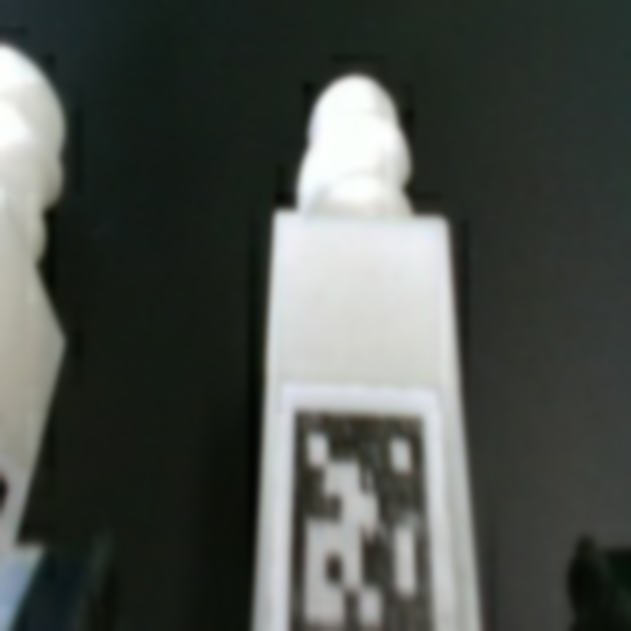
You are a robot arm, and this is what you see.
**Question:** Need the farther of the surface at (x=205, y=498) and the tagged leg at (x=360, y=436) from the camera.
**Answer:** surface at (x=205, y=498)

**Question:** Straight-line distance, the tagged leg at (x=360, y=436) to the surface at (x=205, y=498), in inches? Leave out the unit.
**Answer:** 1.7

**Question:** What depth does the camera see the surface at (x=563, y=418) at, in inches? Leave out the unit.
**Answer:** 4.6

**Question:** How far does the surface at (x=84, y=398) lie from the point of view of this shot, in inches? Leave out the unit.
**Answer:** 4.6

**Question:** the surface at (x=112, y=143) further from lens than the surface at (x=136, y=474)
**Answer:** yes

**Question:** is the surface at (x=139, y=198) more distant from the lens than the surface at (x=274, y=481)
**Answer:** yes

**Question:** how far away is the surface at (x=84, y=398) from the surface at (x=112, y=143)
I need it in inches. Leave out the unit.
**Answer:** 1.7

